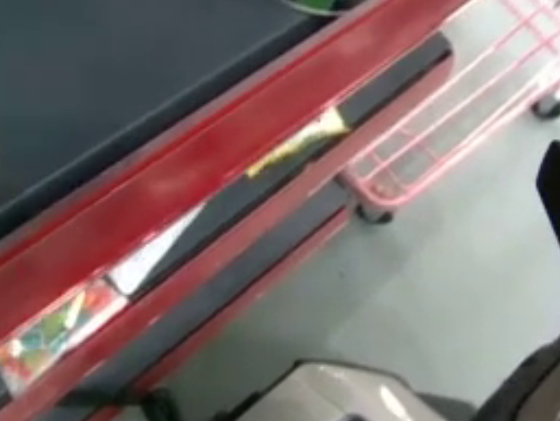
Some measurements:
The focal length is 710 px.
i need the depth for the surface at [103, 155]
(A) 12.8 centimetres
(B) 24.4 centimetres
B

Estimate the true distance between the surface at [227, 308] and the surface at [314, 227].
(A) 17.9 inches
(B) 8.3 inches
B

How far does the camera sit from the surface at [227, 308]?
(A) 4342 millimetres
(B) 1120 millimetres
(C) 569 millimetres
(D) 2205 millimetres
B

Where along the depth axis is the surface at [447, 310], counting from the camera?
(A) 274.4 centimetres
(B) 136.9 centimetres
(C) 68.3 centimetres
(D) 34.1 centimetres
B

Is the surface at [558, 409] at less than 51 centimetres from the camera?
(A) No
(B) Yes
B

